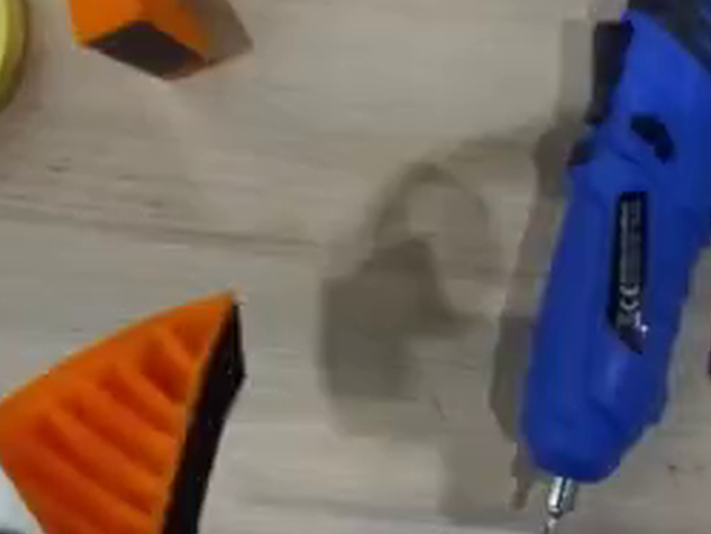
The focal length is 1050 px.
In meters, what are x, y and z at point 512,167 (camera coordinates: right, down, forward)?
(0.056, -0.036, 0.369)

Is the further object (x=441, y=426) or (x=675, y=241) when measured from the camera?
(x=441, y=426)

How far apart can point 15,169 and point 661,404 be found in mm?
240

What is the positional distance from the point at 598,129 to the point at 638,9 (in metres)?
0.041

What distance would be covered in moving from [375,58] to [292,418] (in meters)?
0.133

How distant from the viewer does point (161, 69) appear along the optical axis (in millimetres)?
356

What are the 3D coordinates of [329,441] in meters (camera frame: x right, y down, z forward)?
(-0.009, 0.063, 0.382)

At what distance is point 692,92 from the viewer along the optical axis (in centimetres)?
32.4

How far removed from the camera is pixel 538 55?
366 millimetres

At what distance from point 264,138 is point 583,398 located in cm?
14.5

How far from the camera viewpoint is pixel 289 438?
38.3 cm

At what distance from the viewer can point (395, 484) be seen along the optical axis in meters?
0.381

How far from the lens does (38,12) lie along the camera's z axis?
0.380 m

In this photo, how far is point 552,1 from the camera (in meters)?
0.364

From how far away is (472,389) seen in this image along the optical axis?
376mm

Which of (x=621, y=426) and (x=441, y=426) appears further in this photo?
(x=441, y=426)
